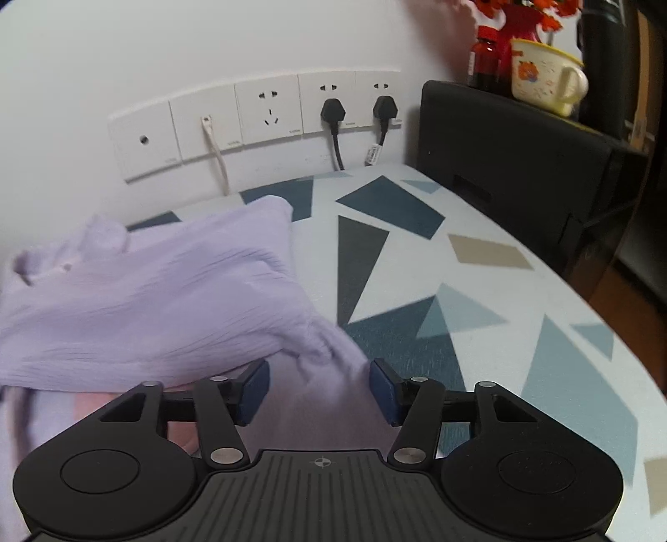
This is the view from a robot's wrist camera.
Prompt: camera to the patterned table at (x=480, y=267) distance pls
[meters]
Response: 0.242m

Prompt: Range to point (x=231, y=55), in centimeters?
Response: 29.9cm

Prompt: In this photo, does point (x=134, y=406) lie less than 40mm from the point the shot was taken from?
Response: No

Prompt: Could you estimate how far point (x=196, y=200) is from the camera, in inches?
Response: 15.7in

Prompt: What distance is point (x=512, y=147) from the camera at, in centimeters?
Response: 29.5cm

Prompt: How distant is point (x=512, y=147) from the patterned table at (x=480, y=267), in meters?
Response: 0.186m

